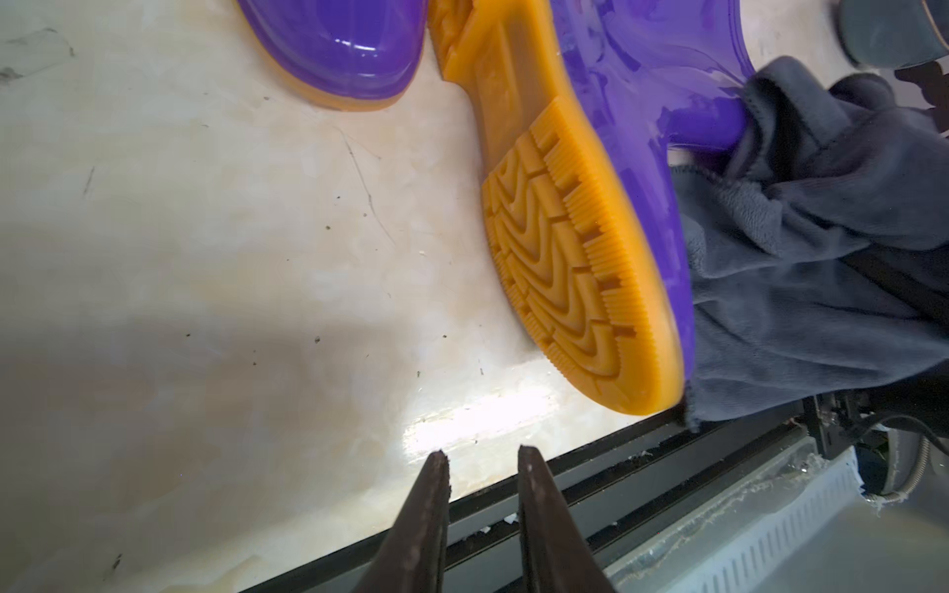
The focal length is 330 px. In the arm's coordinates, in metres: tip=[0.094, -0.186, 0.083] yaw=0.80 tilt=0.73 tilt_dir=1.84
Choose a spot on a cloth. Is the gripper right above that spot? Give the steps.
Cloth: at (832, 184)
Where the gripper would land: (416, 419)
Gap right in the image: about 0.203 m
Gap up in the image: about 0.112 m
Image right, in the arm's axes = (cos(yaw), sin(yaw)) = (cos(0.80), sin(0.80)) = (0.697, 0.717)
Image up, in the arm's axes = (-sin(yaw), cos(yaw)) = (-0.717, 0.697)
Move = gap right * image right + gap up * image up = 0.203 * (0.697, 0.717) + 0.112 * (-0.717, 0.697) = (0.061, 0.224) m
Goal = tip + move = (0.094, -0.186) + (0.061, 0.224) = (0.155, 0.038) m
Length of the move = sqrt(0.061^2 + 0.224^2) = 0.232 m
Lined up (within 0.02 m)? 0.232 >= 0.02, so no
